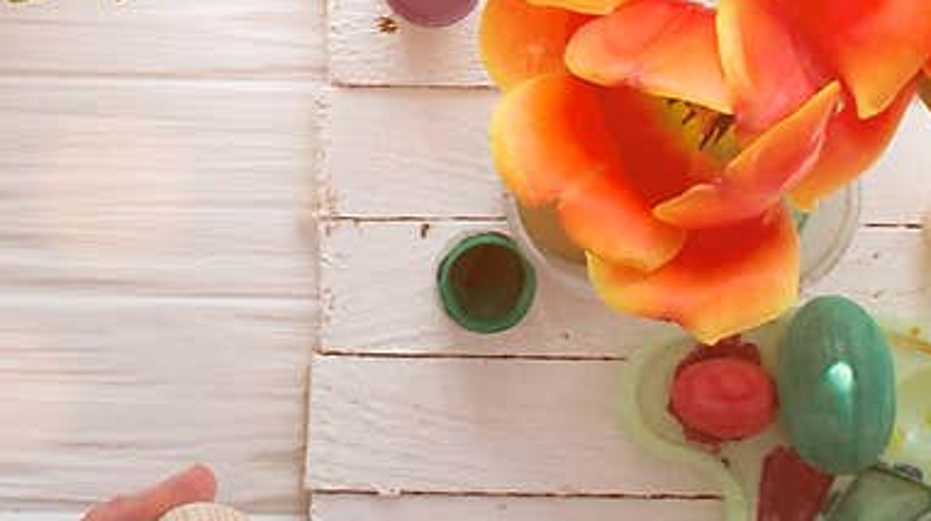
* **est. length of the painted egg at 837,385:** 0.054 metres
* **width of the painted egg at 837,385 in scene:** 0.036 metres
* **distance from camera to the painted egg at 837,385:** 0.982 metres
